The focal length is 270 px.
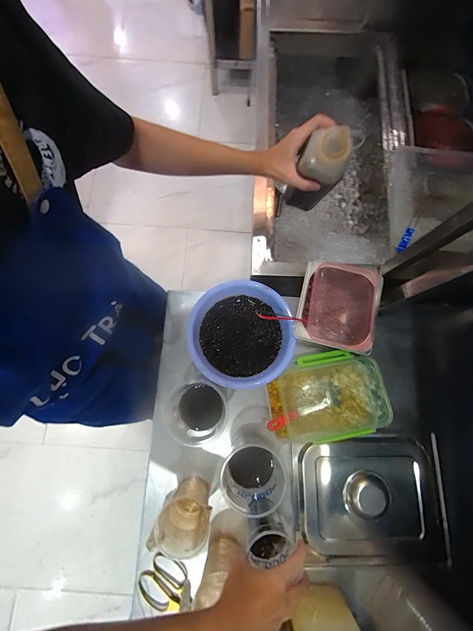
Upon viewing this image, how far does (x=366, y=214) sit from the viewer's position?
97.2 centimetres

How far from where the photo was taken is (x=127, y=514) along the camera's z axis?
1248 mm

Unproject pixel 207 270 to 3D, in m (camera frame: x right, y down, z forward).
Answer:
(-0.158, -0.247, 1.476)

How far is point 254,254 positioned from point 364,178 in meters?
0.695

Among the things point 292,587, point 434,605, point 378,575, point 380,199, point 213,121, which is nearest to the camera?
point 292,587

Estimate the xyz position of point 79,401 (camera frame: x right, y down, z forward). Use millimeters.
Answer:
(-274, 149, 468)

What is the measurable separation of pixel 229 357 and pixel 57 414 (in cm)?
32.8

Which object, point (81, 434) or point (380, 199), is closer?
point (380, 199)

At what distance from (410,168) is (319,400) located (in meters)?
0.607

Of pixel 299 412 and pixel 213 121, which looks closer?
pixel 299 412

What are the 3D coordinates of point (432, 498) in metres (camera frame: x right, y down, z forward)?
(0.409, 0.381, 0.562)

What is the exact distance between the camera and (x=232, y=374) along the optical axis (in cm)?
58.5

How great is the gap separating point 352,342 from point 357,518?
369mm

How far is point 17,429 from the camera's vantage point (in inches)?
47.85

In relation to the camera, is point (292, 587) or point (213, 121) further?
point (213, 121)

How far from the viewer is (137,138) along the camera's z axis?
0.427 m

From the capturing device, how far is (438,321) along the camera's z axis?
65.5 cm

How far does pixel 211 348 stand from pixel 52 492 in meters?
1.303

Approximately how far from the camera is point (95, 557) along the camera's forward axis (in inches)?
45.89

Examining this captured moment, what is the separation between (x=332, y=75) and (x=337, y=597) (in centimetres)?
148.1

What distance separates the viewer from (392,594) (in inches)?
19.80

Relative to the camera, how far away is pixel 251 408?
597 mm

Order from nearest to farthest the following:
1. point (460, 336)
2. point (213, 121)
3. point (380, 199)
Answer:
point (460, 336), point (380, 199), point (213, 121)
